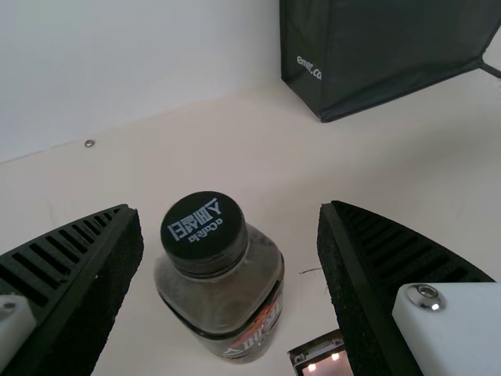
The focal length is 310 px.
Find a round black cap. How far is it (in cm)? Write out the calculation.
Position in the image: (204, 230)
Opposite edges: (186, 196), (224, 272)
Apparent span = √((224 − 186)² + (272 − 196)²) = 85 px
Real span ≈ 4.0 cm
Depth = focal length × real span ÷ apparent span = 310 × 4.0 ÷ 85 = 14.6 cm
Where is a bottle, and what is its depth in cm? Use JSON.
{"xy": [220, 269], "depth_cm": 13.7}
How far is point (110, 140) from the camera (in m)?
0.443
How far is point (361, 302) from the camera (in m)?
0.075
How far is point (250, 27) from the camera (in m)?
0.429
